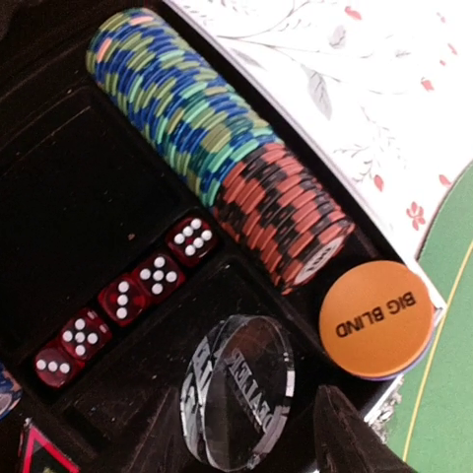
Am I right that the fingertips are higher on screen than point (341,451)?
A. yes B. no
A

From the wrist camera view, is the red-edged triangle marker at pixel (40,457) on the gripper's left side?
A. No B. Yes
B

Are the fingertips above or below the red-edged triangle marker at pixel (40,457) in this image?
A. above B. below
A

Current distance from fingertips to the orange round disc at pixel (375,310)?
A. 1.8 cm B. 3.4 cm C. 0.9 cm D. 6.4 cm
D

